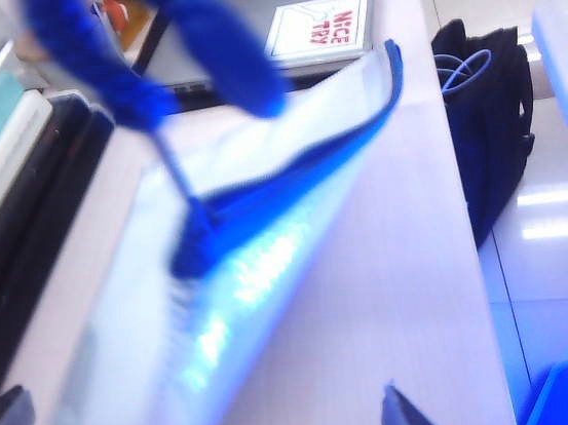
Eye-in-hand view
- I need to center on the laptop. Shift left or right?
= right
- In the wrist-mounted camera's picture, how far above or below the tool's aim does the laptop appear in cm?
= up by 2.9
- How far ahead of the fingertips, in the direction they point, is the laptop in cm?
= 43.6
